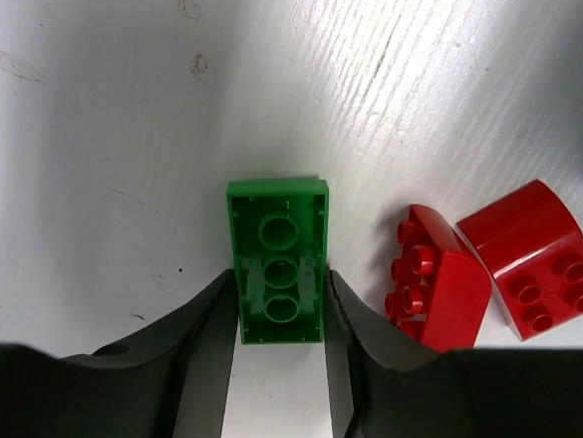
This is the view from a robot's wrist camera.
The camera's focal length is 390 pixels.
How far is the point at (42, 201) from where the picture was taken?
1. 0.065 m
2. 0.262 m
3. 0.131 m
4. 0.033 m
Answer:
3
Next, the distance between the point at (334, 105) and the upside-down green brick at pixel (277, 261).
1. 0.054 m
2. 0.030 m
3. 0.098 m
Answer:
1
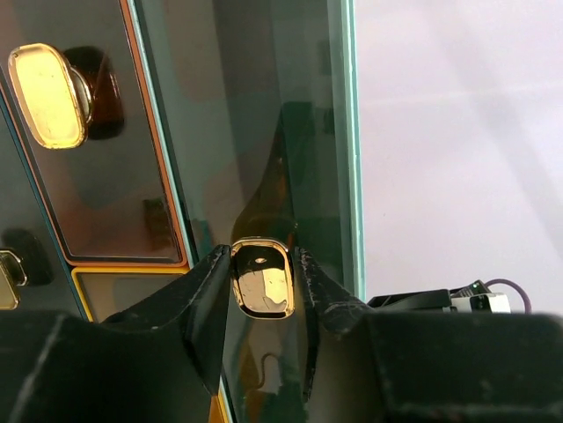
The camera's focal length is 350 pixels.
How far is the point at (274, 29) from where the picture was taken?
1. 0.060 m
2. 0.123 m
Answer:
2
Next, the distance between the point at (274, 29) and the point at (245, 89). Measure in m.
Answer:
0.023 m
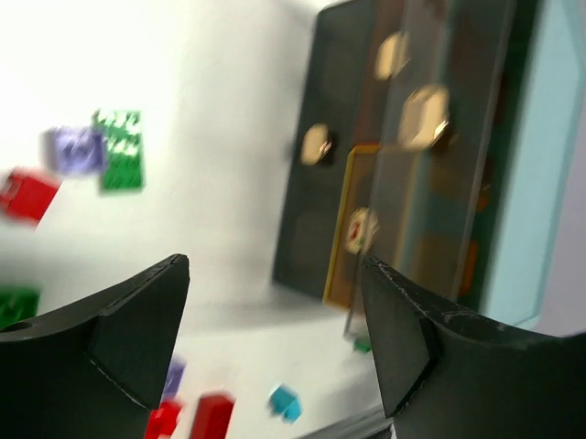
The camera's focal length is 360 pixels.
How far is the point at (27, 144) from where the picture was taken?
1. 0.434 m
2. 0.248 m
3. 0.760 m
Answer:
2
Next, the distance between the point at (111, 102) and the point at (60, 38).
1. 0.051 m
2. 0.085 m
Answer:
1
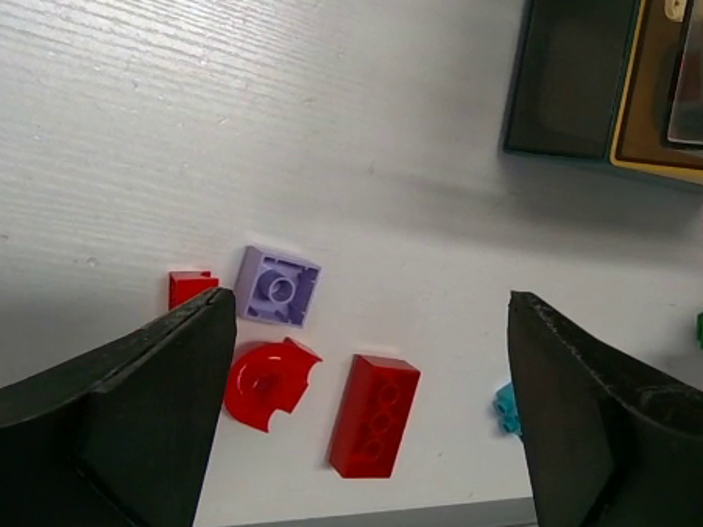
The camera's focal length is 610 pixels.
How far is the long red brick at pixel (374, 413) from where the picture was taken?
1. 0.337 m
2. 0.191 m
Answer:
1
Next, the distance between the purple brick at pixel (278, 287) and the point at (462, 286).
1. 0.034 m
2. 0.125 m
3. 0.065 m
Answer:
2
